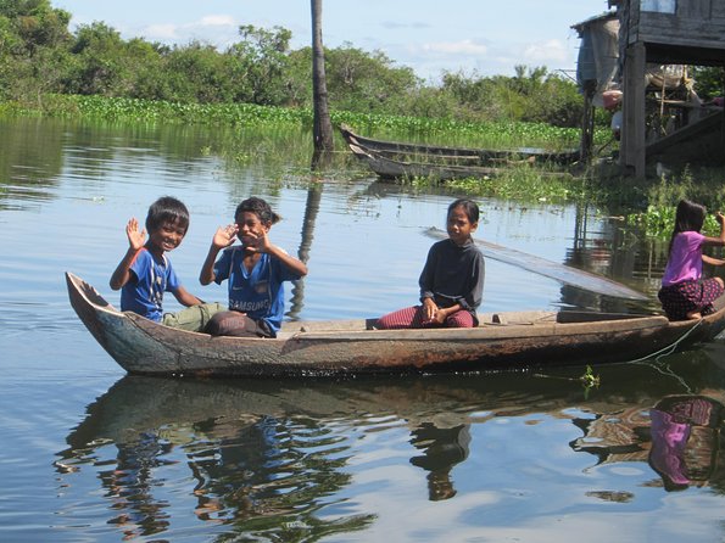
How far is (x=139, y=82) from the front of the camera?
52026 millimetres

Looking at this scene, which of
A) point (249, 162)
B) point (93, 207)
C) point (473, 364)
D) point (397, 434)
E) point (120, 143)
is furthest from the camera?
point (120, 143)

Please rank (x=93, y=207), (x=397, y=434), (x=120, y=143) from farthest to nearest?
1. (x=120, y=143)
2. (x=93, y=207)
3. (x=397, y=434)

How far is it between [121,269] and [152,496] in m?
1.77

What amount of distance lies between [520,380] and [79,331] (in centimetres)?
291

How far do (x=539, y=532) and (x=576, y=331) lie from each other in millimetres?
2929

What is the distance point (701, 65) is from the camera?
2085cm

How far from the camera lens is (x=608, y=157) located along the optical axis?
24.6 metres

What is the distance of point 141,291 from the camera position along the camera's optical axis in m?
6.19

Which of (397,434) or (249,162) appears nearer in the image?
(397,434)

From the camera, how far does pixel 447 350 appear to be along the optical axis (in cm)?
678

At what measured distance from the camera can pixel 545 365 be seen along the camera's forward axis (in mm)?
7258

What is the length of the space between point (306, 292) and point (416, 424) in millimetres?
3491

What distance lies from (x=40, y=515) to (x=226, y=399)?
200 centimetres

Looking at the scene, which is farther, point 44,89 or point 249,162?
point 44,89

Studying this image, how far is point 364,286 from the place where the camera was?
9.56 m

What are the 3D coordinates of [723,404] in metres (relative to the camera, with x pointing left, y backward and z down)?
(-2.13, -6.67, 0.79)

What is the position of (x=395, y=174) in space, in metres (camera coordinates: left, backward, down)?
(-0.63, -21.54, -1.86)

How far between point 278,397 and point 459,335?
1.21 m

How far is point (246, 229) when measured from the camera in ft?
20.2

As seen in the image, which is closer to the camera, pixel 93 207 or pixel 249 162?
pixel 93 207

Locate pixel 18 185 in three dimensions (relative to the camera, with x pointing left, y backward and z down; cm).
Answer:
(492, -1602, -123)

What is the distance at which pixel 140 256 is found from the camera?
5997 mm
